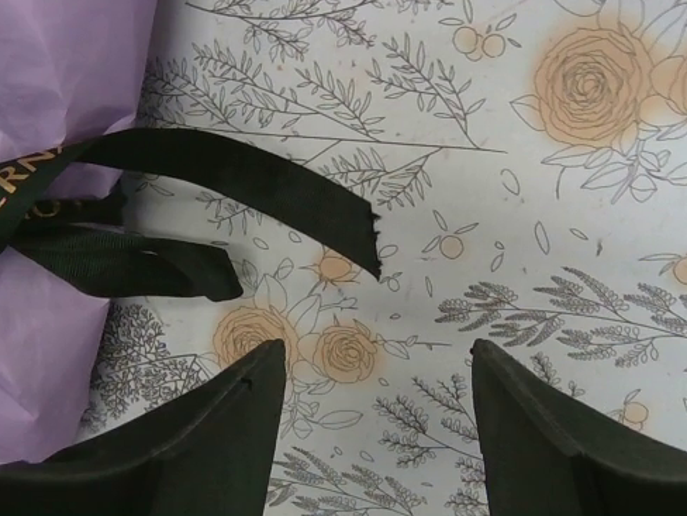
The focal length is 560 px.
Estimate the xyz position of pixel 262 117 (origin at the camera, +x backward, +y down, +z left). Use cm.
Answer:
(-22.7, -5.6, 3.2)

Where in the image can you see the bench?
[607, 222]

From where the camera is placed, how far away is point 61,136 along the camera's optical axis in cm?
19.3

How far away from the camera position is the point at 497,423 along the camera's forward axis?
0.368ft

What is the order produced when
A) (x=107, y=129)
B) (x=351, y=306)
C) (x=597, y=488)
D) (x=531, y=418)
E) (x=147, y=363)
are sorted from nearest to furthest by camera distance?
(x=597, y=488) < (x=531, y=418) < (x=107, y=129) < (x=351, y=306) < (x=147, y=363)

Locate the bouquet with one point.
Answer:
(31, 65)

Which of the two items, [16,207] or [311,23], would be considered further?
[311,23]

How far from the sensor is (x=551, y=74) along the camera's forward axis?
0.648ft

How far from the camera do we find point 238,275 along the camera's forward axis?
0.242m

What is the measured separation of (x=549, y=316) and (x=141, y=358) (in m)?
0.183

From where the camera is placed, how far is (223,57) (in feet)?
0.745

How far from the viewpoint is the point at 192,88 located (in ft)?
0.763

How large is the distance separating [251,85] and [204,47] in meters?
0.024

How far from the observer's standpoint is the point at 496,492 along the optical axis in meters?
0.115

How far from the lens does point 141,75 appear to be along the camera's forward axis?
0.202 m

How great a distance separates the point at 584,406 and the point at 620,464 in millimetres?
31

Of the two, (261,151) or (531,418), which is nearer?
(531,418)

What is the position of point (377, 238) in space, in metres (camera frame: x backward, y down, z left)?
(-0.224, -0.007, -0.014)

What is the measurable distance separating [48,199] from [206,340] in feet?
0.290
